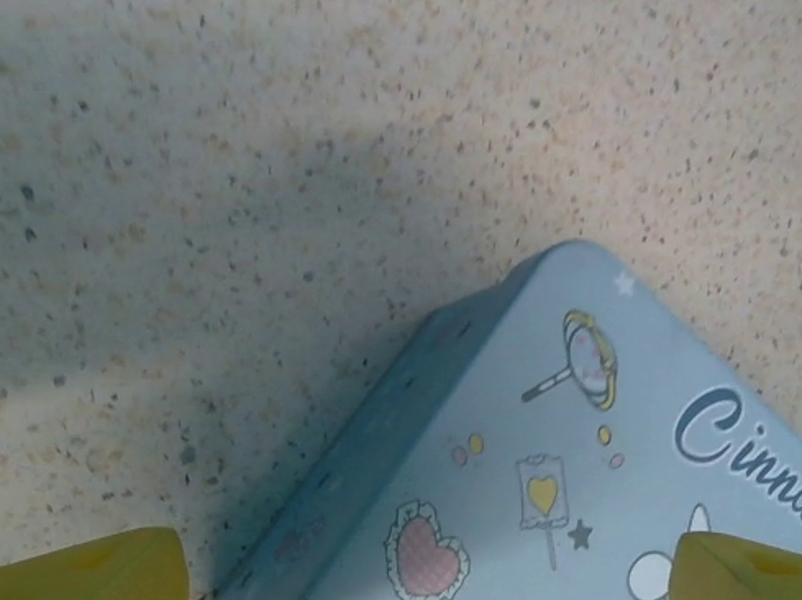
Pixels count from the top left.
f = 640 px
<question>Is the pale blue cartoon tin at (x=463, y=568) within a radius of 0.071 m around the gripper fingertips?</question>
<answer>yes</answer>
